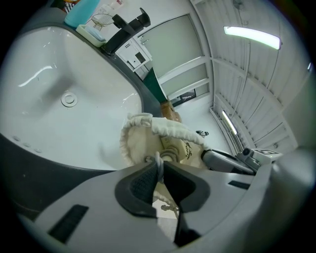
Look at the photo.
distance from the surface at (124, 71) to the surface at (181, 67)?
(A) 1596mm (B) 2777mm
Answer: B
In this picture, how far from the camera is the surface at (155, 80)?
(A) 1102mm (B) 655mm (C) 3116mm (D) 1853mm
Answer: D
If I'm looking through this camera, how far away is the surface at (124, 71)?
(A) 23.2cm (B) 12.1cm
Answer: A
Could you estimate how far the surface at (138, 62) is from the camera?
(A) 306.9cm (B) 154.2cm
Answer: B
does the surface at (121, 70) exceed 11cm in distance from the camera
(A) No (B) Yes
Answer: B
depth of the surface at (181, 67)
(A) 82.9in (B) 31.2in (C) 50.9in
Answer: A
